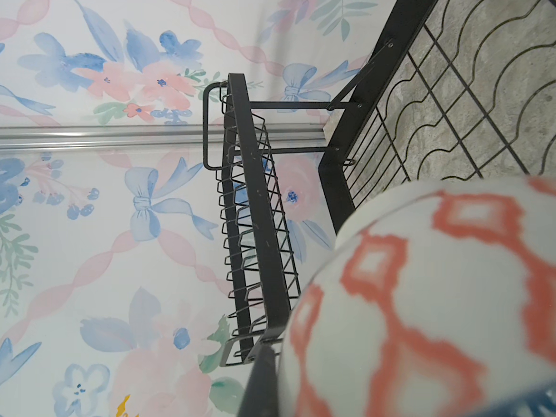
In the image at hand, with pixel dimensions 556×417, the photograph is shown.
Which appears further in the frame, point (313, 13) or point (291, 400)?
point (313, 13)

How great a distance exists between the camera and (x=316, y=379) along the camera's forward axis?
0.07 meters

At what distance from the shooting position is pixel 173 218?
62.7cm

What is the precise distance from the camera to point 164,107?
0.60m

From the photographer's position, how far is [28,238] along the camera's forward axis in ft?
1.83

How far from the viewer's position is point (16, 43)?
0.43 metres

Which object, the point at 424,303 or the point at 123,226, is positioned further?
the point at 123,226

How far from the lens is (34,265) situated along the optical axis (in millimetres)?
547

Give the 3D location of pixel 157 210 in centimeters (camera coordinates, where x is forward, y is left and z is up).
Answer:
(62.5, 23.3, 0.0)

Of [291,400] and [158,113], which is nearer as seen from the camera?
[291,400]

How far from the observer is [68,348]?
52.0cm

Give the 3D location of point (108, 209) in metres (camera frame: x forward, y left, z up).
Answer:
(0.603, 0.316, 0.002)

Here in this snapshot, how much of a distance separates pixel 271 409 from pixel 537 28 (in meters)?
0.32

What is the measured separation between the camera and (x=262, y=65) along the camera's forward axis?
1.744ft

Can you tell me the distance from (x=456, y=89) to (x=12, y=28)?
21.62 inches

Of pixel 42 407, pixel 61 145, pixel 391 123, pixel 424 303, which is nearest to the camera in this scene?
pixel 424 303

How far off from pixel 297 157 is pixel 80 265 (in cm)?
46.3

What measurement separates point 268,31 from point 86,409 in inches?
23.43

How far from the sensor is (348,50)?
0.52 m

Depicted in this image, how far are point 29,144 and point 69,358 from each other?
35.8cm

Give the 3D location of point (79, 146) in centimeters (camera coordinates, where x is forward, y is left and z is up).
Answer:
(61.0, 37.9, 11.4)

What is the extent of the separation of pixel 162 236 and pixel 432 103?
49.8 cm

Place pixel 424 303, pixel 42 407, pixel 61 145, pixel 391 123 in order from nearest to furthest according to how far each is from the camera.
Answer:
1. pixel 424 303
2. pixel 391 123
3. pixel 42 407
4. pixel 61 145
